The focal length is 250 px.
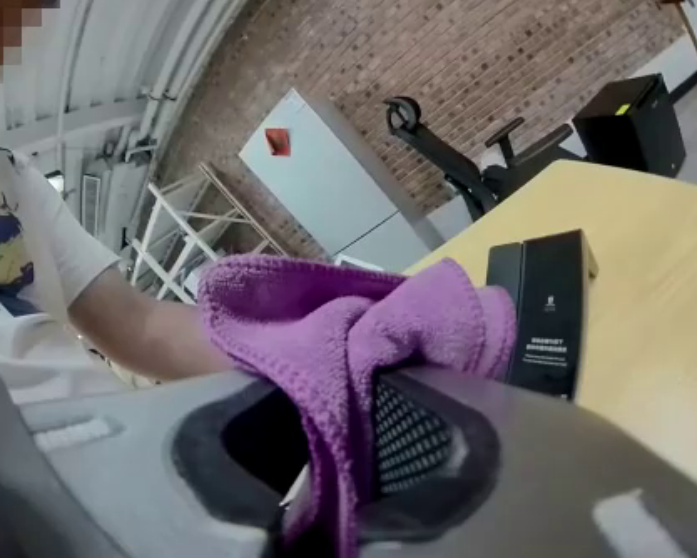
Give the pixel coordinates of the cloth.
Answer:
[351,328]

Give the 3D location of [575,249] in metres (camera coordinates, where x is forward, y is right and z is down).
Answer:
(0.217, 0.237, -0.021)

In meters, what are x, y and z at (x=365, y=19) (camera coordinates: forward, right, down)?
(1.034, 0.118, -1.509)

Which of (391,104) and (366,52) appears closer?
(391,104)

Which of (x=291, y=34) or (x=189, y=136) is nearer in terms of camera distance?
(x=291, y=34)

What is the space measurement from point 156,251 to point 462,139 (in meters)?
3.231

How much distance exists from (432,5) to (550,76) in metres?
0.812

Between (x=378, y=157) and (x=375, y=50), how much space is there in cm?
67.7

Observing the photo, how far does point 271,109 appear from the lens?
4.992ft

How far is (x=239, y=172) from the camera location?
191.1cm

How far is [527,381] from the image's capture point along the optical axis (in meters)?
0.220

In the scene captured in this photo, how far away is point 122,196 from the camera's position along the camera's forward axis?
6.616 ft

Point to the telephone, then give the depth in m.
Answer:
(544,309), 0.231 m

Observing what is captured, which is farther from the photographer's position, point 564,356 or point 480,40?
point 480,40

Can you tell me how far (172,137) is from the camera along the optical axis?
1847 millimetres

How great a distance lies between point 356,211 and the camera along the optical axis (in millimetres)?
1251

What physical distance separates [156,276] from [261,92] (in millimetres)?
3238

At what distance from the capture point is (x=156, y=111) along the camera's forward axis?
1381 mm

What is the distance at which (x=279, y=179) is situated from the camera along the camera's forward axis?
123.8 centimetres
